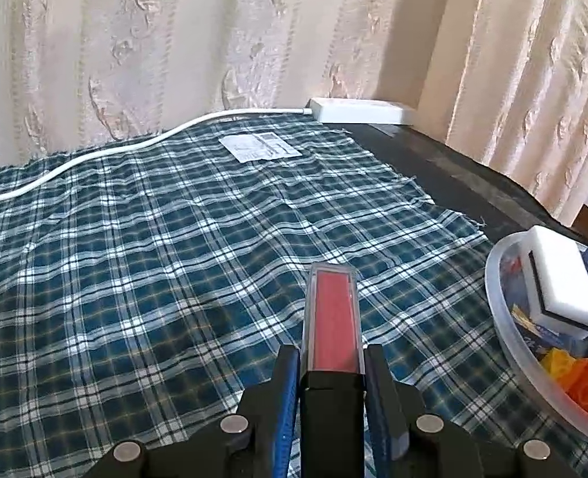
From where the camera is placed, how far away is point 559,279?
19.4 centimetres

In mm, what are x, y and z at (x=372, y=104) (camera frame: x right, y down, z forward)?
(124, -220, 542)

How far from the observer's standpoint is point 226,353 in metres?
0.19

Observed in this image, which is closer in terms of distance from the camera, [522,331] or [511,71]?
[522,331]

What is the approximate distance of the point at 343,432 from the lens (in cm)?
9.2

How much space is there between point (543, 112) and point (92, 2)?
38.88 inches

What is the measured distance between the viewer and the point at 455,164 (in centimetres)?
46.1

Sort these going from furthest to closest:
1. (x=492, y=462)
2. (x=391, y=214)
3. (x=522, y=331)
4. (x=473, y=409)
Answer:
(x=391, y=214) > (x=522, y=331) > (x=473, y=409) > (x=492, y=462)

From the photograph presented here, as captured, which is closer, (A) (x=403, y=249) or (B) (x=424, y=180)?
(A) (x=403, y=249)

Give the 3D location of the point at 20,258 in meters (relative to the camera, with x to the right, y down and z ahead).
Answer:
(-0.227, 0.011, 0.229)

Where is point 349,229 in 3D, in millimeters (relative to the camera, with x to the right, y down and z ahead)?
(47, -9, 301)

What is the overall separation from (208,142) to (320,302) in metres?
0.35

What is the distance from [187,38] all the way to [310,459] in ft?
1.43

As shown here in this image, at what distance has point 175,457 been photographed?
0.07 meters

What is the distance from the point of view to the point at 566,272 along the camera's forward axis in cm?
20.1

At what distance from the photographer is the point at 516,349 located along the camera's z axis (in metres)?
0.17

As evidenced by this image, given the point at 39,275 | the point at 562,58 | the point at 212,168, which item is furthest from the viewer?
the point at 562,58

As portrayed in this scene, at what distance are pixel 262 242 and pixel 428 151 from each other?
1.079ft

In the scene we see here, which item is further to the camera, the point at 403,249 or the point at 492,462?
the point at 403,249

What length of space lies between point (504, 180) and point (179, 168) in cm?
42.4

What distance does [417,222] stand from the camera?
323mm

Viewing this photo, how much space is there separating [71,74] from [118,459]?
1.382 feet

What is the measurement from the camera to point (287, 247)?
0.858 feet
